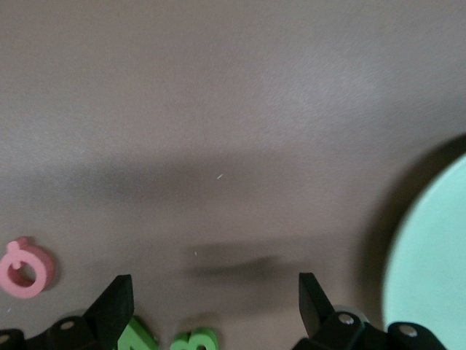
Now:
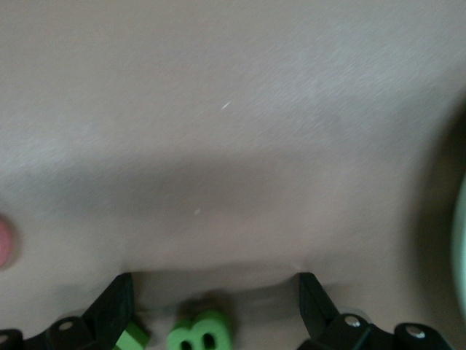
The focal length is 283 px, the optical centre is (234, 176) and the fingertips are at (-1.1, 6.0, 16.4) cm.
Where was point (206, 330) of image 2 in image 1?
[200, 343]
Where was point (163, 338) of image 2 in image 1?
[167, 347]
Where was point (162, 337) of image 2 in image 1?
[166, 347]
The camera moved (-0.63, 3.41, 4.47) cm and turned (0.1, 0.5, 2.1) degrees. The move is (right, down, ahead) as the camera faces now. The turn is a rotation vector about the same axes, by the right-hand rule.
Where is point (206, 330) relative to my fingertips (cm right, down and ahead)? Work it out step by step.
In image 1: (200, 343)
Lens distortion: small, but the point shifts too little to triangulate reliably
Depth ≈ 13.7 cm
Right of the camera = (x - centre x) * depth / focal length = (206 - 234) * 13.7 / 283 = -1.4 cm
Down from the camera = (y - centre y) * depth / focal length = (330 - 176) * 13.7 / 283 = 7.5 cm
Offset = (right, down, depth) - fingertips = (-1.4, 7.5, 13.7) - (-1.1, 6.0, 16.4) = (-0.3, 1.5, -2.7) cm
Between the fingers? maybe
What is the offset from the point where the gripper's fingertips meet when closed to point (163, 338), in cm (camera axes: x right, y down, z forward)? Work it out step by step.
In image 1: (167, 347)
Lens distortion: small
With the camera's turn undone = (167, 347) rotated by (-0.1, -0.5, -2.1) degrees = (171, 350)
Disparity in y = 350 - 338 = 12 px
Pixels from centre = 350 - 176 = 174 px
Depth = (focal length * move down - pixels from centre * move ahead) / disparity = (283 * 3.41 - 174 * 4.47) / 12 = (965.03 - 777.78) / 12 = 187.25 / 12 = 15.6 cm
Right of the camera ≈ -4.0 cm
Down from the camera ≈ 9.1 cm
Offset = (right, down, depth) - fingertips = (-4.0, 9.1, 15.6) - (-1.1, 6.0, 16.4) = (-2.9, 3.1, -0.8) cm
Between the fingers? no
